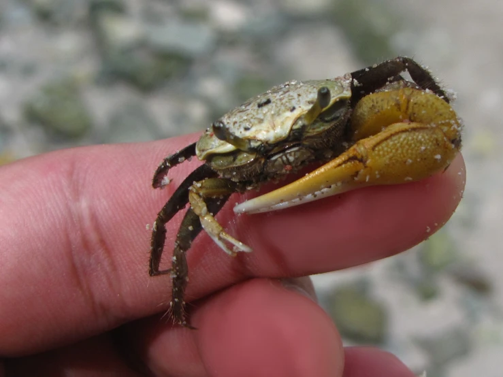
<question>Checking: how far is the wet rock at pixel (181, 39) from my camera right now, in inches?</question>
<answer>12.2 inches</answer>
